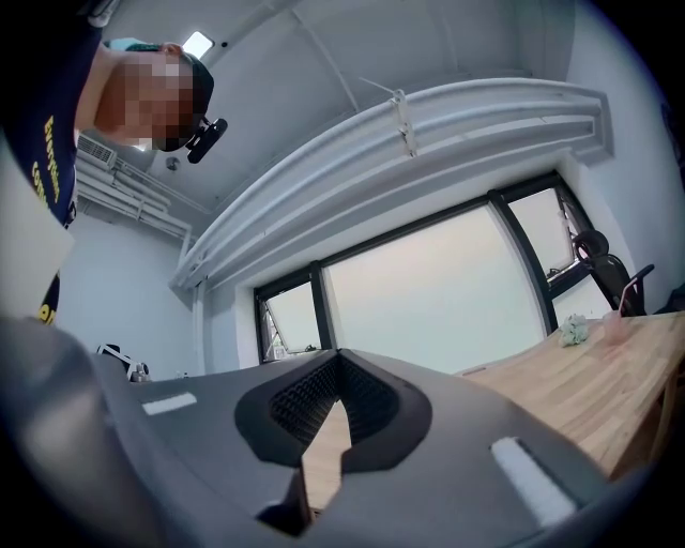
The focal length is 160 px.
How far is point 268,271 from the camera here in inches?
58.62

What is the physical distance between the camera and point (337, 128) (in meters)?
0.672

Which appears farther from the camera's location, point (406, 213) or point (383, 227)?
point (383, 227)

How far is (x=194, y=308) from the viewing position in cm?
164.0

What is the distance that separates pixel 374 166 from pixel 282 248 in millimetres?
1007

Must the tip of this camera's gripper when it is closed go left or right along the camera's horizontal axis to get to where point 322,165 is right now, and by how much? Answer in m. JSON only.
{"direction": "left", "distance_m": 0.107}

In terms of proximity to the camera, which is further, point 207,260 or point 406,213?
point 207,260

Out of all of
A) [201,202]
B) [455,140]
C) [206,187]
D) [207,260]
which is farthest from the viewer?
[201,202]

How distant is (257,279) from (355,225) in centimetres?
119.4

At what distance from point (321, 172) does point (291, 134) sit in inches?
48.52

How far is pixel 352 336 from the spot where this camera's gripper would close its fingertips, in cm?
129.1

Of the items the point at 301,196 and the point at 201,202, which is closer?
the point at 301,196

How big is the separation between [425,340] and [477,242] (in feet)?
2.770

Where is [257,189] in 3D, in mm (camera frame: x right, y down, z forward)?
(-520, -505, 880)

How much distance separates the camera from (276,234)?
1402 mm

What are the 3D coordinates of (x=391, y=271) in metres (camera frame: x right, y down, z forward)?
(0.405, 0.001, 1.275)

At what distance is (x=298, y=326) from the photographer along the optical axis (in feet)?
5.441

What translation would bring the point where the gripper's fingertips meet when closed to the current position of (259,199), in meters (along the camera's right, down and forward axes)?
(-0.525, -0.520, 0.835)

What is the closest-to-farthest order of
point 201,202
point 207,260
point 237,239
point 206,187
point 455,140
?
point 455,140, point 237,239, point 207,260, point 206,187, point 201,202

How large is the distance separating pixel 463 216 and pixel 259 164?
234.8 centimetres

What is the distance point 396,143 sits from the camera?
0.772m

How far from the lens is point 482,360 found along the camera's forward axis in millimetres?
825

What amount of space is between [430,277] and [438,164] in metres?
0.841

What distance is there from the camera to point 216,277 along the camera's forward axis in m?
1.856

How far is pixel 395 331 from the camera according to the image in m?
1.152

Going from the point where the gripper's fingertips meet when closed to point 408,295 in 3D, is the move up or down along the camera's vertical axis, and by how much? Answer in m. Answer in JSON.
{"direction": "down", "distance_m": 0.136}

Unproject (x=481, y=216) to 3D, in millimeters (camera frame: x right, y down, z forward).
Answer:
(1124, -437, 1024)
